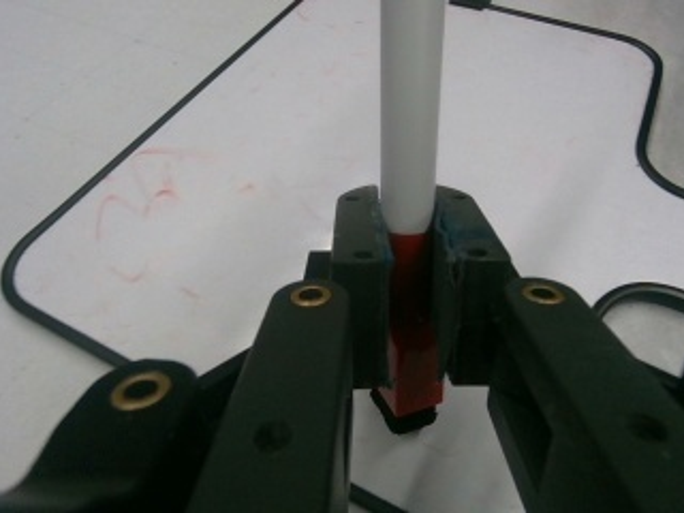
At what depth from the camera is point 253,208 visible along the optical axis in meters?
0.149

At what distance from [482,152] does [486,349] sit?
0.096 m

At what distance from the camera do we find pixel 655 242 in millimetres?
130

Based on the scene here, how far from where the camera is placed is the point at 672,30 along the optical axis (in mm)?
196

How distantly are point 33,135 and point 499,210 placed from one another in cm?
17.3

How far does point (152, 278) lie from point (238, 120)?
0.226 feet

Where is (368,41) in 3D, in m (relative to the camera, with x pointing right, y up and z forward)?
(0.012, 0.092, 0.197)

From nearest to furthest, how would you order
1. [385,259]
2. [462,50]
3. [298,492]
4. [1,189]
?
[298,492], [385,259], [1,189], [462,50]

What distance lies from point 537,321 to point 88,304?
0.120 metres

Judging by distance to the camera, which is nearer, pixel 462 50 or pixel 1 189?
pixel 1 189

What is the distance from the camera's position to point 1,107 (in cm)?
19.3

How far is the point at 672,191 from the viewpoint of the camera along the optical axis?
0.139 meters

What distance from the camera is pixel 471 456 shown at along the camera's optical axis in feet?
0.336

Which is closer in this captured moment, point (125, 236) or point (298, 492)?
point (298, 492)

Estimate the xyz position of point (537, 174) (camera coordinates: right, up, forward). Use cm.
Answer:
(6.5, 2.7, 14.8)

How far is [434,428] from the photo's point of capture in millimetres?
107

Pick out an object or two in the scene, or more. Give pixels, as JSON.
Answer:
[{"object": "red-ended marker", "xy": [411, 129]}]

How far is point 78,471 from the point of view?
4.9 centimetres
